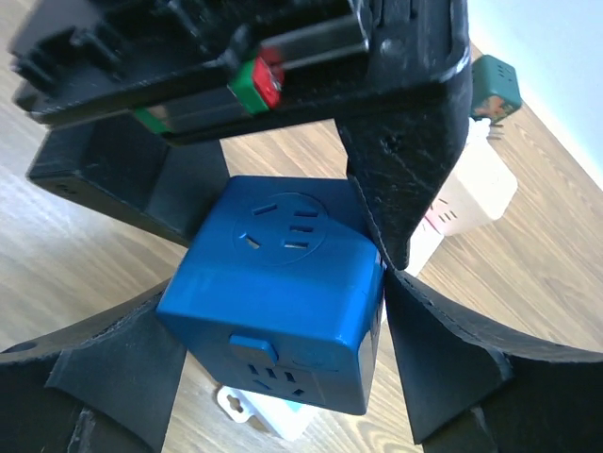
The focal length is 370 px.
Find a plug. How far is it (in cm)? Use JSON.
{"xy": [283, 293], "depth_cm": 9.8}
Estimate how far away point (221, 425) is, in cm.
24.0
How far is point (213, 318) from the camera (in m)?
0.10
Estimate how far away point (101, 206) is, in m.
0.11
